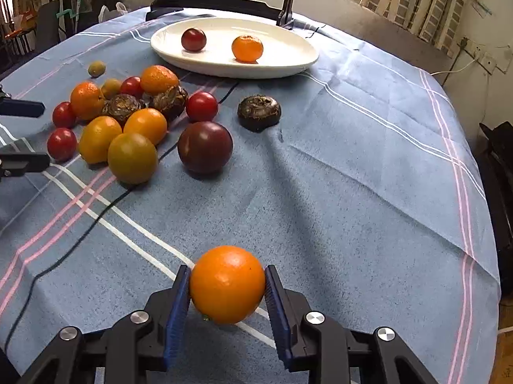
Relative to the camera, the orange fruit @ (227, 281) sits at a depth of 10 centimetres.
Measured point to point, the red tomato @ (61, 144) and the orange fruit @ (227, 281) are 19 centimetres apart.
The real-world width of the orange fruit @ (227, 281) is close to 4 centimetres.
Depth-wise, of the white plate and the yellow-green fruit @ (133, 160), the nearer is the yellow-green fruit.
